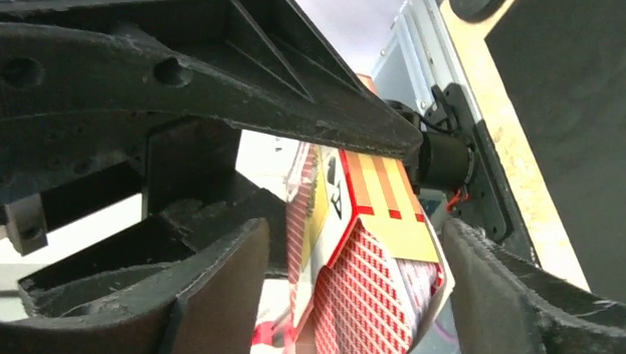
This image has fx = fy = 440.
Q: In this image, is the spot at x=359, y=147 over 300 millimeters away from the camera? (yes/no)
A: No
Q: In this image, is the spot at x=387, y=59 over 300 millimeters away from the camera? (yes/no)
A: Yes
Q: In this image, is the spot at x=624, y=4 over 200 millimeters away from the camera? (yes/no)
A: Yes
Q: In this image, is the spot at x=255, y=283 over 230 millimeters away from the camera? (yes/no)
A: No
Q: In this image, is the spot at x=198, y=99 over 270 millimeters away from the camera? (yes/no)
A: No
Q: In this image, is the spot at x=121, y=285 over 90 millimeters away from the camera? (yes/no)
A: Yes
